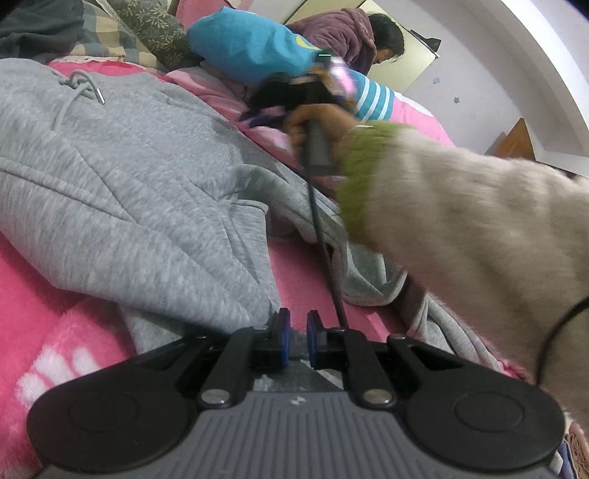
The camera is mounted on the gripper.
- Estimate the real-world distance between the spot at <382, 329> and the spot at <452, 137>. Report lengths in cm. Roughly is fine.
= 268
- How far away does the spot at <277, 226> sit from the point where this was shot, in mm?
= 256
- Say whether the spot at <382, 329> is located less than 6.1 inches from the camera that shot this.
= nope
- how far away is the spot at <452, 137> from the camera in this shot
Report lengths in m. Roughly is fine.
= 2.19
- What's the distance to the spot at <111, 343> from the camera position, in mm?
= 84
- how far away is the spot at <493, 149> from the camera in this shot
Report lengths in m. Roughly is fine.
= 2.03
